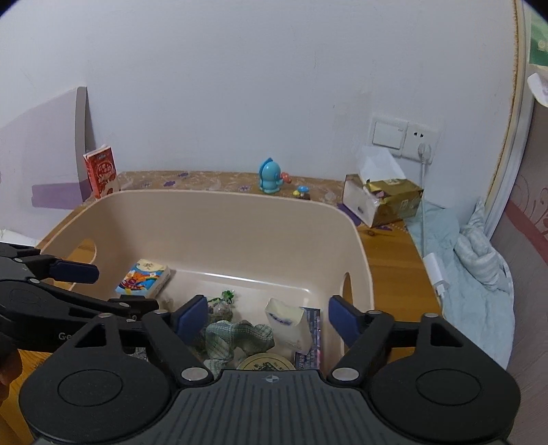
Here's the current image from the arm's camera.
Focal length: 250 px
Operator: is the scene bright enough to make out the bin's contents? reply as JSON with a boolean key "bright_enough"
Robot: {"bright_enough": true}
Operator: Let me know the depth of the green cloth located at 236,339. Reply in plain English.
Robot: Maybe 20.1 cm.
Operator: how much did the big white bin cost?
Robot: can't tell from a photo
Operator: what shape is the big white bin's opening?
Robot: It's roughly rectangular with rounded corners.
